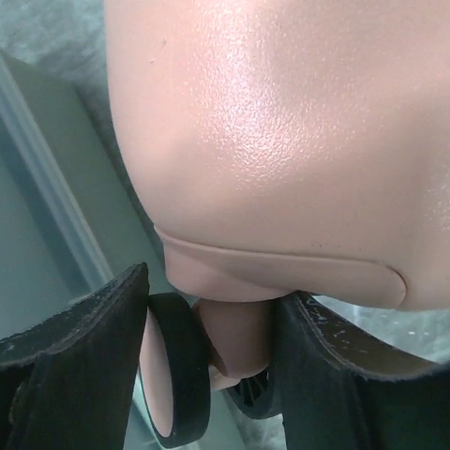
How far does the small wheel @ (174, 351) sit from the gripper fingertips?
Approximately 0.03 m.

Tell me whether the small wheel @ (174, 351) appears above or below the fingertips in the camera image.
Below.

